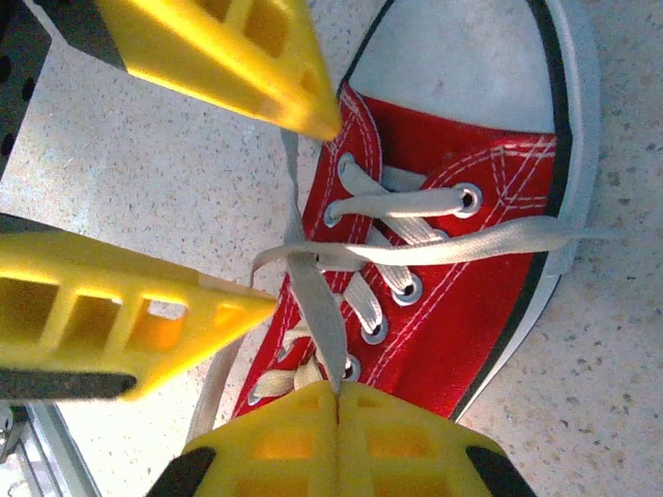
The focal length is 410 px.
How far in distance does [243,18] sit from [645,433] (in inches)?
6.19

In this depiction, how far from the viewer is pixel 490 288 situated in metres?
0.12

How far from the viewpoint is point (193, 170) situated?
0.24 meters

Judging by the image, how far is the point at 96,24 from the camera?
91 mm

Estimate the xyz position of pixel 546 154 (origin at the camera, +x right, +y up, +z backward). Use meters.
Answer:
(0.056, 0.026, -0.105)

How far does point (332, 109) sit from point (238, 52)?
0.085 feet

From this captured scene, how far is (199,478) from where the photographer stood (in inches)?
2.20

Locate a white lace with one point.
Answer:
(315, 311)

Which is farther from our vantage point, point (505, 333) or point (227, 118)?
point (227, 118)

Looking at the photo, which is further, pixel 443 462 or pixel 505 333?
pixel 505 333

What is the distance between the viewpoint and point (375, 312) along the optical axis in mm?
121

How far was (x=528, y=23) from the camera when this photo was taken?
0.334ft

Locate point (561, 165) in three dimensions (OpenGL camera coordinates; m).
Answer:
(0.060, 0.023, -0.105)

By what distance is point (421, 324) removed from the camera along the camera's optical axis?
0.413 feet

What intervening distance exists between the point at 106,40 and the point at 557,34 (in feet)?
0.37

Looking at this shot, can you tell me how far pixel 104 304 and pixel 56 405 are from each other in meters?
0.34

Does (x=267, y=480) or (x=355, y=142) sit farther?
(x=355, y=142)

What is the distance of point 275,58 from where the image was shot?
0.09 m
